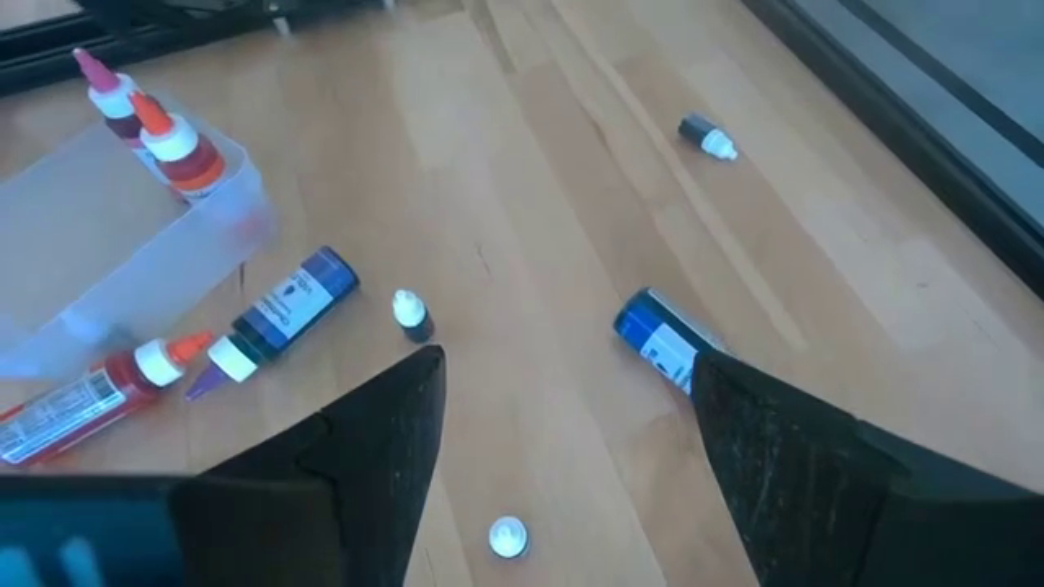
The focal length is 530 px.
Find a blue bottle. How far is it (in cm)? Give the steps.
Position in the image: (658, 331)
Edges: (647, 360), (684, 315)
Apparent size = √((684 - 647)² + (360 - 315)²) = 58 px
Actual size ≈ 3.3 cm
Depth = focal length × actual size / apparent size = 530 × 3.3 / 58 = 30.2 cm
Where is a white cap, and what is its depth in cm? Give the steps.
Position in the image: (225, 356)
Edges: (214, 343), (248, 375)
Apparent size = √((248 - 214)² + (375 - 343)²) = 47 px
Actual size ≈ 2.8 cm
Depth = focal length × actual size / apparent size = 530 × 2.8 / 47 = 31.6 cm
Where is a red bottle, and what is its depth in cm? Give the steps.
Position in the image: (44, 424)
Edges: (91, 369), (118, 420)
Apparent size = √((118 - 91)² + (420 - 369)²) = 58 px
Actual size ≈ 3.3 cm
Depth = focal length × actual size / apparent size = 530 × 3.3 / 58 = 30.2 cm
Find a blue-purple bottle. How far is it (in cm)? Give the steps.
Position in the image: (287, 310)
Edges: (188, 398), (343, 261)
Apparent size = √((343 - 188)² + (398 - 261)²) = 207 px
Actual size ≈ 12.2 cm
Depth = focal length × actual size / apparent size = 530 × 12.2 / 207 = 31.2 cm
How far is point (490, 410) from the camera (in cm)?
31.6
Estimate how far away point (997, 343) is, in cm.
31.5
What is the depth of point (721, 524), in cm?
27.7
